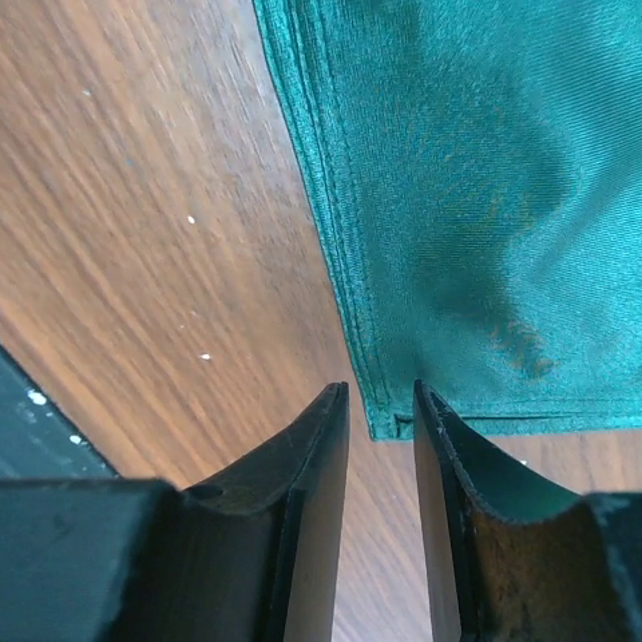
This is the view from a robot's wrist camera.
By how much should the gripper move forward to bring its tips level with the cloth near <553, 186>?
0.017 m.

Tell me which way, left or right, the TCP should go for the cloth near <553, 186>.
Right.

